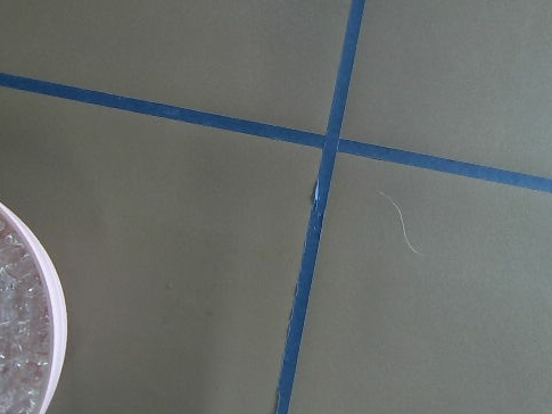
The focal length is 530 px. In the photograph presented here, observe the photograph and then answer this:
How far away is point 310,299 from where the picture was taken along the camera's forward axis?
0.38m

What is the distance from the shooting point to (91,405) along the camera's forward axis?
36.7 cm

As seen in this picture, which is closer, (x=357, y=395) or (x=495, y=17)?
(x=357, y=395)

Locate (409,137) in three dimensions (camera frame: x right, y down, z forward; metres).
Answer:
(0.098, -0.052, 0.391)

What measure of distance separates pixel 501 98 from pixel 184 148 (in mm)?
238

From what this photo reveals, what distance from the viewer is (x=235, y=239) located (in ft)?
1.25

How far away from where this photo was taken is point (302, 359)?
375 millimetres

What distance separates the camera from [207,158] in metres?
0.39

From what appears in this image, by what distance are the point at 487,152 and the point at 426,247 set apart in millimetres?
84

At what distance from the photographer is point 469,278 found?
0.38m

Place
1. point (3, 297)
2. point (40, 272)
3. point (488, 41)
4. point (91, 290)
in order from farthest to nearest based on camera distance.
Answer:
1. point (488, 41)
2. point (91, 290)
3. point (3, 297)
4. point (40, 272)

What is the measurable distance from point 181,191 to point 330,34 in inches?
6.41

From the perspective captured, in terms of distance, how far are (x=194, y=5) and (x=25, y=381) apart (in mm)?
288

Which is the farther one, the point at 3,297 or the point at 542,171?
the point at 542,171

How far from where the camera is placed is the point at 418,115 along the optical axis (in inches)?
15.48

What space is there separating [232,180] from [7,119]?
173 millimetres

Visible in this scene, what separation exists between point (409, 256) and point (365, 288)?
1.53 inches

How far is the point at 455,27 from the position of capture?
40.0 centimetres

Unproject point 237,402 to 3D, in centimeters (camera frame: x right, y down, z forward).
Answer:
(-2.7, 13.7, 37.1)

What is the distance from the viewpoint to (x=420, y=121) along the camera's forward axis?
39.3 cm

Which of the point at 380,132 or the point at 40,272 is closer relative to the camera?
the point at 40,272

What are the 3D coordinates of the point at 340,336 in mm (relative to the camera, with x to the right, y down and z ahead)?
(46, 92, 377)

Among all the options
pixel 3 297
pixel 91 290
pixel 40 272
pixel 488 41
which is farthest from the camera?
pixel 488 41
